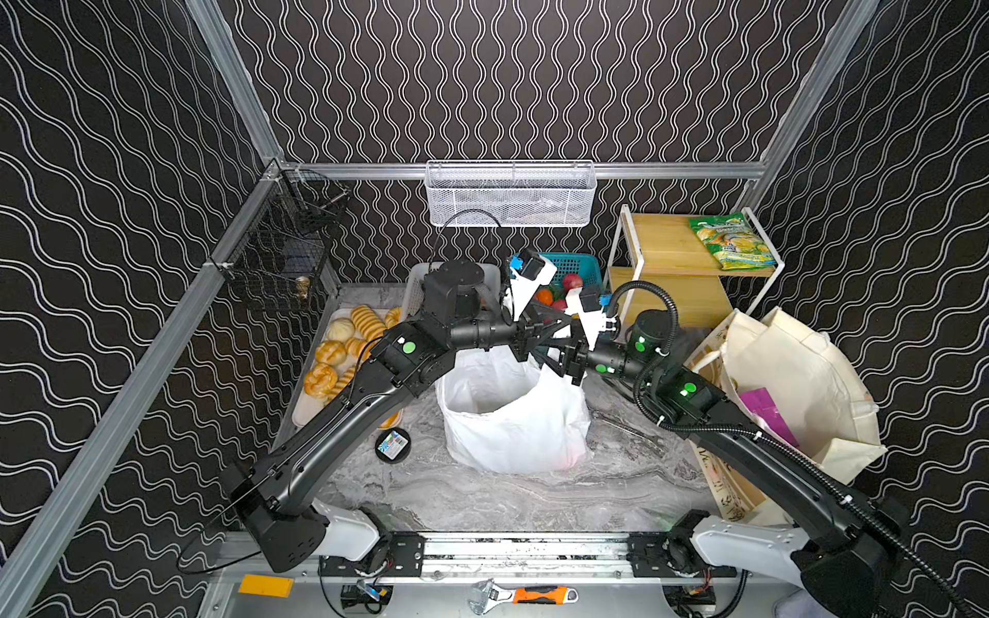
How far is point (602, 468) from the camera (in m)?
0.872
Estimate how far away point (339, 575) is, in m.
0.733
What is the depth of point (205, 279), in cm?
68.9
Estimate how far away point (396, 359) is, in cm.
45.9
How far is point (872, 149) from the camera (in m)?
0.684
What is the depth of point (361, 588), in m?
0.721
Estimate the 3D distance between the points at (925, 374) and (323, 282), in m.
1.378
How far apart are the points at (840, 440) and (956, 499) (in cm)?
14.0
